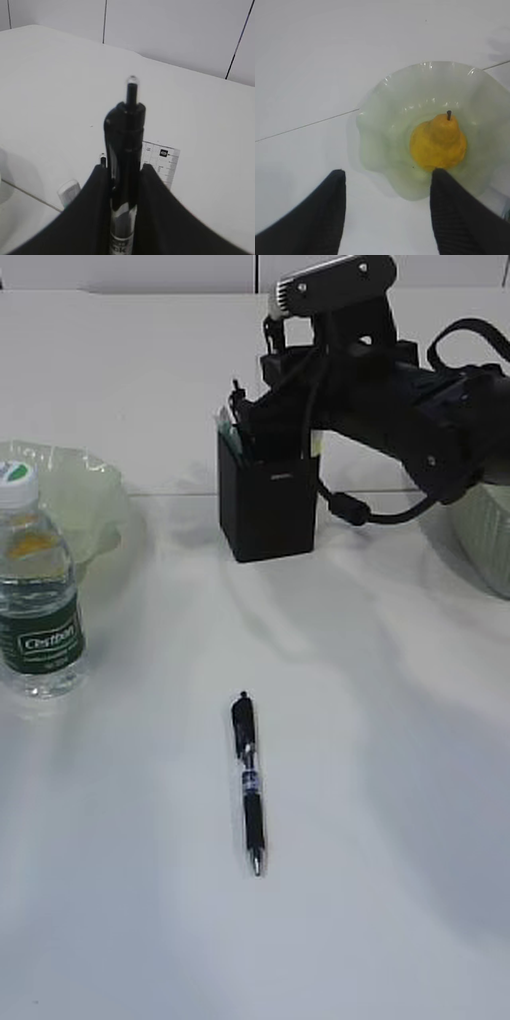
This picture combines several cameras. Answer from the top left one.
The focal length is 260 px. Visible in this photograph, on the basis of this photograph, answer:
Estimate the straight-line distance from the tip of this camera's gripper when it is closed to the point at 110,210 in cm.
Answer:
1.8

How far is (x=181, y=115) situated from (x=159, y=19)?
34.3 cm

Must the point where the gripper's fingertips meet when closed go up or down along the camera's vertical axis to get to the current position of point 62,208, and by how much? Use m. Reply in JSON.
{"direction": "down", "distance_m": 0.074}

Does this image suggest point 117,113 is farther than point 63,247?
Yes

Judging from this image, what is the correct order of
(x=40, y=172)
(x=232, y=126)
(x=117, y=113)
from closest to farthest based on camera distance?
(x=117, y=113)
(x=40, y=172)
(x=232, y=126)

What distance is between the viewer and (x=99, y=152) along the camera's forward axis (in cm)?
40.1

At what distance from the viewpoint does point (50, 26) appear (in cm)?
91.6

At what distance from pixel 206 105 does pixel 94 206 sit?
52.4 centimetres

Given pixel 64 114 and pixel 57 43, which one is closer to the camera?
pixel 64 114

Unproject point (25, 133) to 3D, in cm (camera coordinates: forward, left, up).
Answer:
(41.8, 16.3, -1.0)

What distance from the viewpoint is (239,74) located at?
0.693m

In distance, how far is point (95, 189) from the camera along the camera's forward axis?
0.093 meters

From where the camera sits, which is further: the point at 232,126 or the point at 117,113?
the point at 232,126

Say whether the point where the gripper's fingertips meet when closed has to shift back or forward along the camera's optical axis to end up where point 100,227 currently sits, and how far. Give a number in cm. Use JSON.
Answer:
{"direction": "back", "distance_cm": 4.3}

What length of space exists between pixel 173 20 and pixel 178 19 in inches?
0.52

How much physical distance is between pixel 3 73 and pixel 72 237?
0.602 meters

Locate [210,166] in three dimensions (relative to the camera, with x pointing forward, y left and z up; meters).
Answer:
(0.403, -0.127, -0.059)

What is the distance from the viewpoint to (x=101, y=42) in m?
0.847

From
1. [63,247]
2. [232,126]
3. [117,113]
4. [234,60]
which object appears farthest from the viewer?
[234,60]

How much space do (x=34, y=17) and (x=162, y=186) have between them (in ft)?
3.293

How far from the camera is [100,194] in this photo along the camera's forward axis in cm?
9.0

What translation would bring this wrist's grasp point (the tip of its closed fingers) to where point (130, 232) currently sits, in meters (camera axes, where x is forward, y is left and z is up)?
(0.000, -0.004, -0.027)

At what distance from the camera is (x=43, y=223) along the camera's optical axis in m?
0.291

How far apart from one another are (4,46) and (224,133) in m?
0.624

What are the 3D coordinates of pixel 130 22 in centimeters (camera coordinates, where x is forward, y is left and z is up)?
(76.6, -1.0, 31.2)

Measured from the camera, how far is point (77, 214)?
0.079m

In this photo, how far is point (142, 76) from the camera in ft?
2.170
